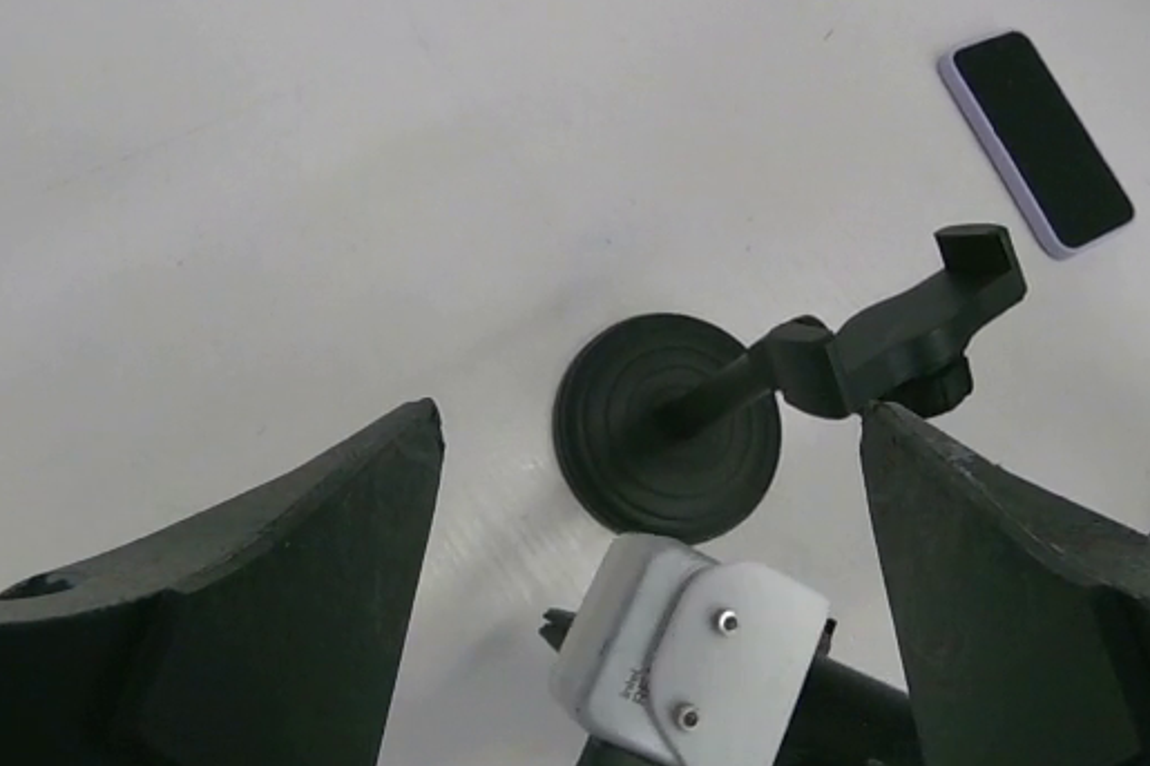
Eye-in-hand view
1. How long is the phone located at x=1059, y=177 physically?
14.3 centimeters
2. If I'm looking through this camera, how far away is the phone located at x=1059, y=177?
54.0 centimeters
